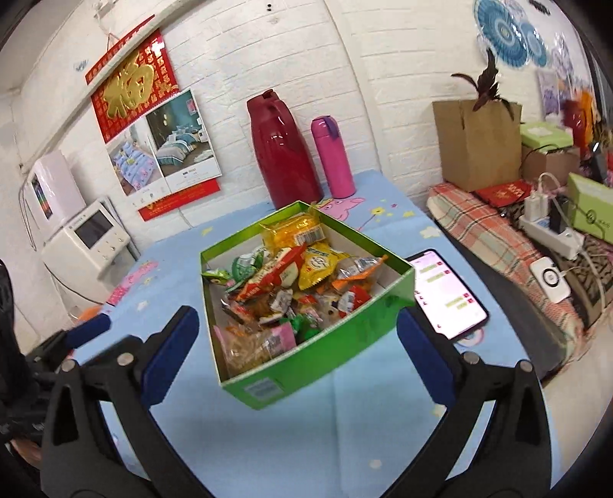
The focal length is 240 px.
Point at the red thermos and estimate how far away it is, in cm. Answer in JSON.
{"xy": [281, 153], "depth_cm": 51.8}
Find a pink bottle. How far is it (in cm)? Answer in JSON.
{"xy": [331, 157], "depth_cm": 50.9}
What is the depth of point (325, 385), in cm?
20.5
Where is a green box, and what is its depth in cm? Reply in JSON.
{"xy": [337, 340], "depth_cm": 19.4}
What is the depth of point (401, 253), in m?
0.327
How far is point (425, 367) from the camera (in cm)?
7.1
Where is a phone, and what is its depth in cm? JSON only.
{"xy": [446, 290], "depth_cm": 23.1}
